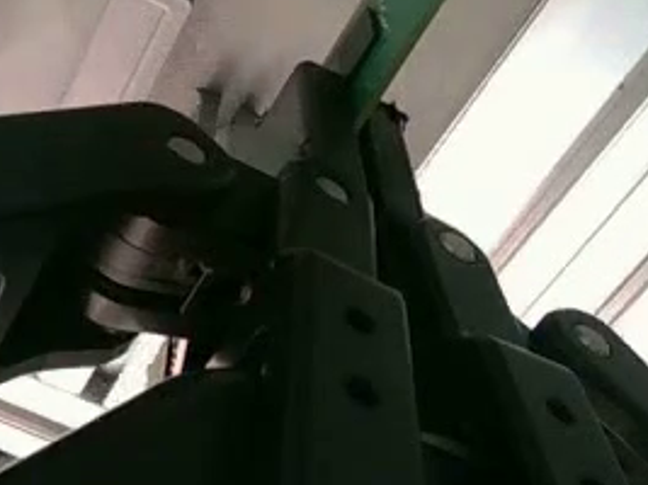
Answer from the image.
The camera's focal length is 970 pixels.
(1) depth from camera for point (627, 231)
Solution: 274 mm
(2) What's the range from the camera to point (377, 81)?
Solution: 157 mm
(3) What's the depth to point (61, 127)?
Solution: 107 mm
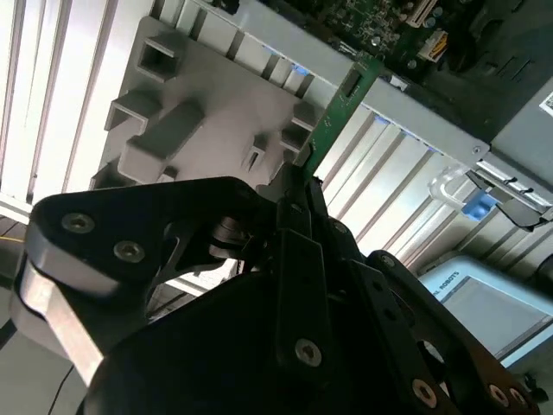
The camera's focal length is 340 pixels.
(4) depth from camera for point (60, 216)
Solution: 74 mm
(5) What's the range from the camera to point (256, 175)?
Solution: 398 mm
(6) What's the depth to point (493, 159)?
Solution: 204 mm
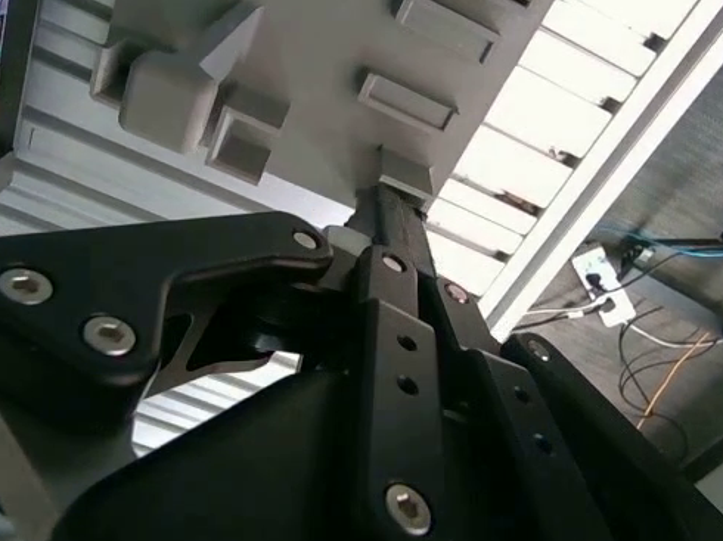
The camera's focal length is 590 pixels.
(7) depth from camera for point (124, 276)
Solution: 84 mm
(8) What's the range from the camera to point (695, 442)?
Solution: 1688 mm
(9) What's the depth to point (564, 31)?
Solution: 324 mm
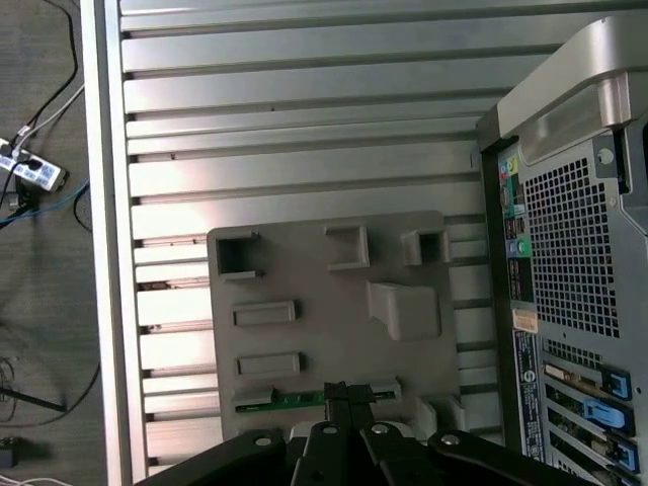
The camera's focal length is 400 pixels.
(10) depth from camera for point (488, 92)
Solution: 381 mm
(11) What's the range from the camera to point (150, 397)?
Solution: 363 mm
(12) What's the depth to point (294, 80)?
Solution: 377 mm
